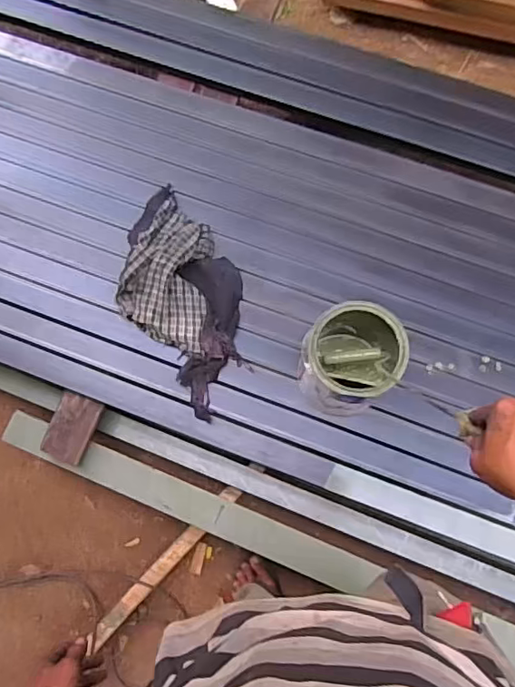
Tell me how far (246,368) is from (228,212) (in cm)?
34.6

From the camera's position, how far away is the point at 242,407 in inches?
45.65

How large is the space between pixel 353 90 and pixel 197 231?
635 millimetres

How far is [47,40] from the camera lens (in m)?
1.738

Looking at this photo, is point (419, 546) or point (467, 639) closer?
point (467, 639)

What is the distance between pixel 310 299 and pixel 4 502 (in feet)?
2.906

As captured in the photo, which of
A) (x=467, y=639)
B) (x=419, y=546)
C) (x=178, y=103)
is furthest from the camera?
(x=178, y=103)

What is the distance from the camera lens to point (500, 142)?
157.7 cm

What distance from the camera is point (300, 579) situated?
4.096ft

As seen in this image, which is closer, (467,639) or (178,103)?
(467,639)

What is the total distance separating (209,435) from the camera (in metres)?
1.146

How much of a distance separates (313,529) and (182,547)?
0.306 metres

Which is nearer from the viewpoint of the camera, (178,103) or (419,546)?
(419,546)

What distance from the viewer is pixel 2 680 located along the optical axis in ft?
4.077

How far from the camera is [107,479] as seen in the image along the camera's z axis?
1185 millimetres

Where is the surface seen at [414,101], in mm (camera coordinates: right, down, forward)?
(385, -590, 1568)

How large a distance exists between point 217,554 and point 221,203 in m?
0.805

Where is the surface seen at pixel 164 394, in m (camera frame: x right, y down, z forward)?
(-0.194, 0.112, 1.154)

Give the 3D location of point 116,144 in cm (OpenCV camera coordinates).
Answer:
(-31.4, -42.0, 129.3)

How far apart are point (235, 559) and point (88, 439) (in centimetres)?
46.4

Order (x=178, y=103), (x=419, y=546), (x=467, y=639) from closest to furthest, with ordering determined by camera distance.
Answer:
(x=467, y=639) < (x=419, y=546) < (x=178, y=103)

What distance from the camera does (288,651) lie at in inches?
15.80

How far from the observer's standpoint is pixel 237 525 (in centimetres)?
117.0
